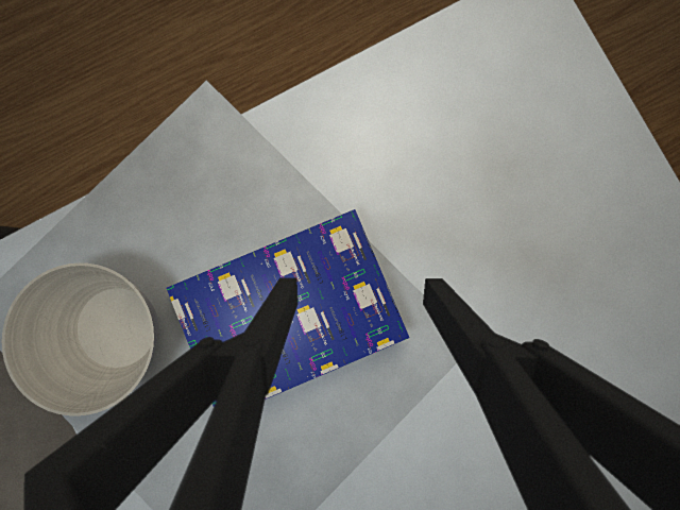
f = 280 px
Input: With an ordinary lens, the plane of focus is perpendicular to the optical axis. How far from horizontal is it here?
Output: 2°
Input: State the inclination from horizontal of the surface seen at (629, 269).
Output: 0°
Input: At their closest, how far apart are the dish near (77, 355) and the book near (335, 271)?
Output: 18 mm
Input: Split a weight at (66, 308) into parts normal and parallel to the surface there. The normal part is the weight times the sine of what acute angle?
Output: 31°
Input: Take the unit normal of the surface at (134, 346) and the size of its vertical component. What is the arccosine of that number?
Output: 0°
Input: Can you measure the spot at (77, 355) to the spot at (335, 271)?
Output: 303 mm
